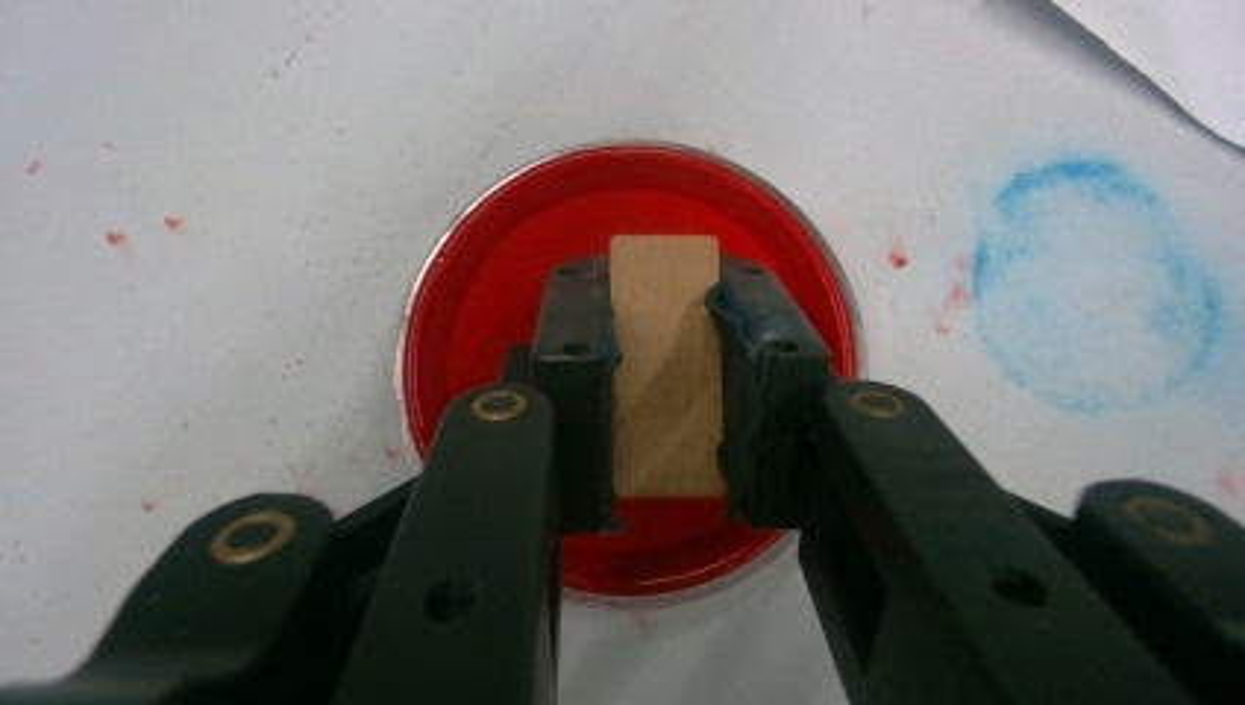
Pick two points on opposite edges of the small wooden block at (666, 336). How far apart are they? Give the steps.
Physical span ≈ 3.9 cm
Edge pixels: (665, 235), (669, 494)
Span in pixels = √((669 − 665)² + (494 − 235)²) = 259 px
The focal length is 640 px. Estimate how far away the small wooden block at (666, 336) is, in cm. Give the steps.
Depth = focal length × physical span / span in pixels = 640 × 3.9 / 259 = 9.6 cm
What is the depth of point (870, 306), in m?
0.122
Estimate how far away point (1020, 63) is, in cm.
12.7
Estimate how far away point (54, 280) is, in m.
0.127
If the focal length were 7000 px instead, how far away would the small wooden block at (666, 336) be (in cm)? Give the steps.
Depth = focal length × physical span / span in pixels = 7000 × 3.9 / 259 = 105.4 cm
